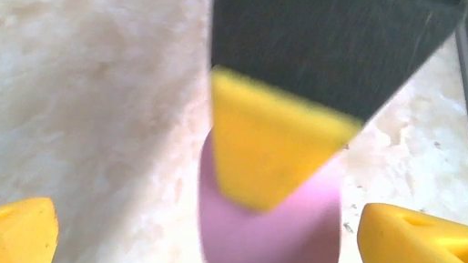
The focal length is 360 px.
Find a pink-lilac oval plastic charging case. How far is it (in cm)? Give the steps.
Position in the image: (277, 256)
Endpoints: (199, 217), (339, 222)
Apparent span = √((339 − 199)² + (222 − 217)²) = 140 px
True span ≈ 3.9 cm
Depth = focal length × true span ÷ apparent span = 360 × 3.9 ÷ 140 = 10.0 cm
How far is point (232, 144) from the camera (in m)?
0.088
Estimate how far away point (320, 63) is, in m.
0.078
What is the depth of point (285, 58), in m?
0.079
